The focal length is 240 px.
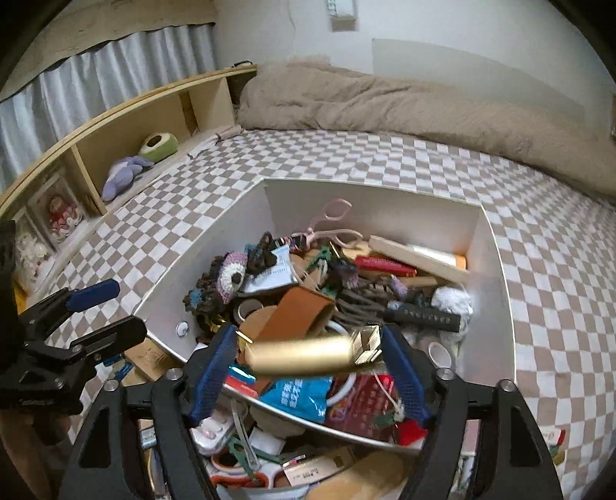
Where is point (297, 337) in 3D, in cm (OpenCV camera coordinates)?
(-1.1, 6.2, 19.5)

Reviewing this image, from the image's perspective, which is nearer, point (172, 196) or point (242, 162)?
point (172, 196)

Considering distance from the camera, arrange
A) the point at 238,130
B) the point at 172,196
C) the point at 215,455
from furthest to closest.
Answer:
the point at 238,130, the point at 172,196, the point at 215,455

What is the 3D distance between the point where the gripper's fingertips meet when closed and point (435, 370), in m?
0.07

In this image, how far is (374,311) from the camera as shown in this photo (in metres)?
0.22

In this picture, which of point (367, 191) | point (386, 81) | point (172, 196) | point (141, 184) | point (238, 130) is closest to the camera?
point (367, 191)

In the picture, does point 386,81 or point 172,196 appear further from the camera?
point 386,81

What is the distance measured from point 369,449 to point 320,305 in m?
0.13

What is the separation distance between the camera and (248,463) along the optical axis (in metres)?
0.13

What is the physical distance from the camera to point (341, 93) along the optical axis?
721 mm

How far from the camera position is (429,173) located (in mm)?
505

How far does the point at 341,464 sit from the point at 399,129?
2.905ft

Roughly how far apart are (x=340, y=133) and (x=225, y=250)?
691mm

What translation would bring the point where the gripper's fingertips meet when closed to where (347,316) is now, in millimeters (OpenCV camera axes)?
(34, 13, 90)

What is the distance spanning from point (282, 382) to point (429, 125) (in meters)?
0.84

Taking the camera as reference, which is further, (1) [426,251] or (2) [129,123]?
(2) [129,123]

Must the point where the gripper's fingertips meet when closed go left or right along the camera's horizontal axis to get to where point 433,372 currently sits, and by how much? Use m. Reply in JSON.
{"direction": "right", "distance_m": 0.043}

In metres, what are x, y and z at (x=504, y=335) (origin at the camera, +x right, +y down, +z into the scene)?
(0.143, 0.053, 0.125)

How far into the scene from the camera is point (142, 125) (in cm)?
67.2

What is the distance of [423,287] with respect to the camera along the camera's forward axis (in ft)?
0.78

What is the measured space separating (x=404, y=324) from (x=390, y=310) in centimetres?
2.0

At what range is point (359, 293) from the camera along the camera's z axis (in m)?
0.23

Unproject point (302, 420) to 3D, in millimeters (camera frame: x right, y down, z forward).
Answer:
(-4, 84, 107)

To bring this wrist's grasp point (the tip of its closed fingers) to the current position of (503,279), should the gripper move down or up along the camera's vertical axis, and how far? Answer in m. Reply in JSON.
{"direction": "up", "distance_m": 0.024}

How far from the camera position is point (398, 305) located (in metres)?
0.21

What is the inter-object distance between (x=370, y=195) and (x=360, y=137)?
57.2 cm

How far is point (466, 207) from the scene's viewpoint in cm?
23.2
